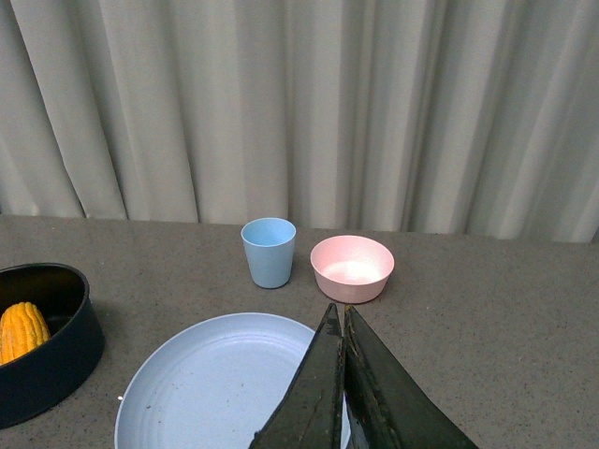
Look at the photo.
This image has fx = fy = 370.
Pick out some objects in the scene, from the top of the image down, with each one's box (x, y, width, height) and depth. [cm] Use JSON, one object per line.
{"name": "gray curtain", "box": [0, 0, 599, 242], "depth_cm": 59.9}
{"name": "blue cup", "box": [241, 218, 55, 70], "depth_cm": 57.1}
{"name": "pink bowl", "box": [311, 235, 83, 69], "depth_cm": 59.0}
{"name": "black pot", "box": [0, 263, 104, 165], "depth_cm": 36.1}
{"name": "yellow corn", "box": [0, 302, 50, 62], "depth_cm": 42.7}
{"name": "white plate", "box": [115, 313, 199, 136], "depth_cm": 40.4}

